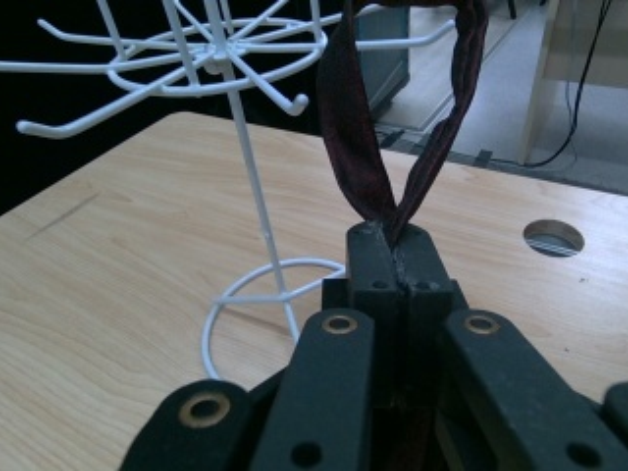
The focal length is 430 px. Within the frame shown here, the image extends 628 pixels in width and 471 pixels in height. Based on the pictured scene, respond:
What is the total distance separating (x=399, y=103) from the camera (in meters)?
1.99

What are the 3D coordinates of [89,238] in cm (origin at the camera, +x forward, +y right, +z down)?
(45.6, -22.8, 0.3)

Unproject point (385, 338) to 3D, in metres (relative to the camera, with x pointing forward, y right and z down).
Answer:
(0.081, 0.014, 0.020)

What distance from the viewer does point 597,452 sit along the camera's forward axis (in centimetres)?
4.5

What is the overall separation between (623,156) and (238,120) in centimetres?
170.5

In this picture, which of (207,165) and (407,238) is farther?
(207,165)

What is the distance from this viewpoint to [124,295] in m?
0.39

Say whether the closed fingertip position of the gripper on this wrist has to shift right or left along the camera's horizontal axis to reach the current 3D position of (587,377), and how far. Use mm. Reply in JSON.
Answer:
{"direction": "right", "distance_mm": 159}

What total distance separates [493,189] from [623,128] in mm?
1598

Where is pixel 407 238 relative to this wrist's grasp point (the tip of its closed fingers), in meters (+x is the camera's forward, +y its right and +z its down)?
(-0.009, 0.004, -0.006)

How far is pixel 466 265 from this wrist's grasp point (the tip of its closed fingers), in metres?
0.26

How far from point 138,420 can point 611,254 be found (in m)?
0.38

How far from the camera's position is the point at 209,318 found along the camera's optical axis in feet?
1.12

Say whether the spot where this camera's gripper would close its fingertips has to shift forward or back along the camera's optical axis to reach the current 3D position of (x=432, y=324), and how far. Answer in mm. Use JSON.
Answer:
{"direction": "back", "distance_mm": 32}

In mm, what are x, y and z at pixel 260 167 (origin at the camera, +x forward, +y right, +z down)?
(515, -63, -80)

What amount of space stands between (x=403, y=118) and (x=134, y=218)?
1595 millimetres

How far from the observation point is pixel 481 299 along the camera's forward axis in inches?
12.63

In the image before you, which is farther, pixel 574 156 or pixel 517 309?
pixel 574 156

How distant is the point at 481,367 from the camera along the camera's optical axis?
0.196 feet

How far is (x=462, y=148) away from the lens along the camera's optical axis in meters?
1.65

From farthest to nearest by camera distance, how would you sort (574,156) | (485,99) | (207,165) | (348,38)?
1. (485,99)
2. (574,156)
3. (207,165)
4. (348,38)

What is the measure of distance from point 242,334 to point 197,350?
1.36 inches

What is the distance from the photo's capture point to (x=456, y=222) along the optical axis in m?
0.39

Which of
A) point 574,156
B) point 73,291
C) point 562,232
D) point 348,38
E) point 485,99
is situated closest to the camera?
point 348,38

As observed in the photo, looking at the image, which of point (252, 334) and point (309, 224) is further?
point (309, 224)

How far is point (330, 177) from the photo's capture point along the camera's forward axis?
47.8 cm

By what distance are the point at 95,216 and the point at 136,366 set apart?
22.4 cm
